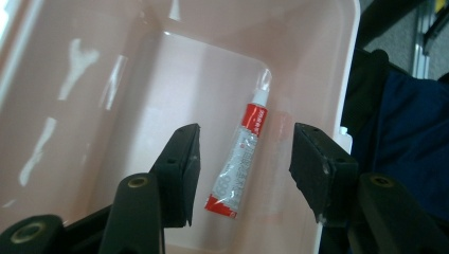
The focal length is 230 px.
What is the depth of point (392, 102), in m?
0.319
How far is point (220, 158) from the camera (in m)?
0.232
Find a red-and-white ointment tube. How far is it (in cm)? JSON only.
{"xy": [225, 197], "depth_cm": 22.1}
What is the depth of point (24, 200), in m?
0.132
